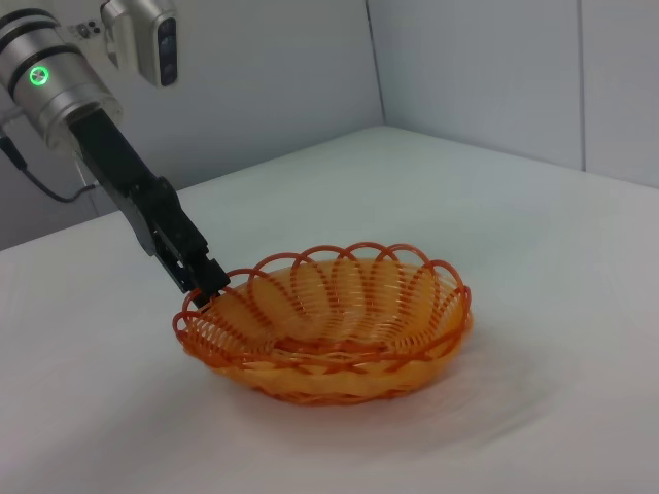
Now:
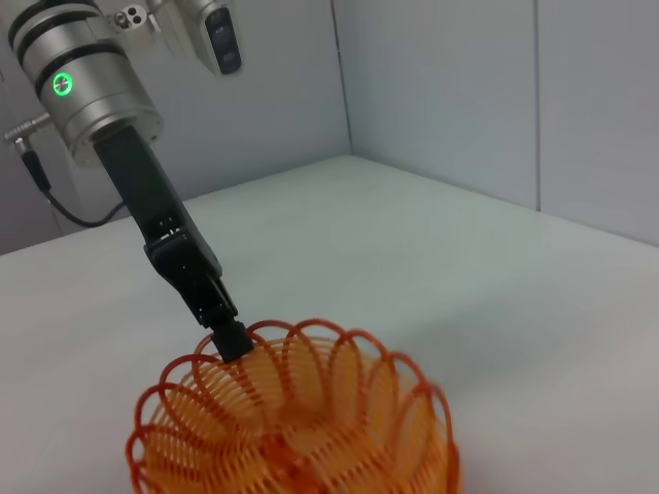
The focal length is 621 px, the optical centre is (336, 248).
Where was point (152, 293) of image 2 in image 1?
hidden
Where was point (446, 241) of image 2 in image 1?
[487, 205]
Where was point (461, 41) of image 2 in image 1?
out of view
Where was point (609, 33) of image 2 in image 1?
out of view
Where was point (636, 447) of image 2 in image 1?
out of view
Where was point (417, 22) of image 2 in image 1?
out of view
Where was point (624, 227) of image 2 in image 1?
out of view
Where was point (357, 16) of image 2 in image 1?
out of view
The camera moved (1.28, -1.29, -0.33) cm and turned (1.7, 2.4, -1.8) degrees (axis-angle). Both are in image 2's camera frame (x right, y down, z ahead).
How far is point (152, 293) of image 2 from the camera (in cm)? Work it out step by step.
Match in image 1: hidden, so can't triangulate
Depth: about 61.8 cm
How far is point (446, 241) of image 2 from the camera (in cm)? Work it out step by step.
Match in image 1: (487, 205)
Lens distortion: small
Corrected for the turn = (487, 205) rotated by (-1.7, -2.4, 1.8) degrees = (460, 228)
Disparity in x = 460 - 446 = 14 px
Pixels from centre = 460 - 336 = 124 px
Depth = (focal length * move right - pixels from centre * move ahead) / disparity = (621 * 1.28 - 124 * (-0.33)) / 14 = (794.88 - (-40.92)) / 14 = 835.8 / 14 = 59.7 cm
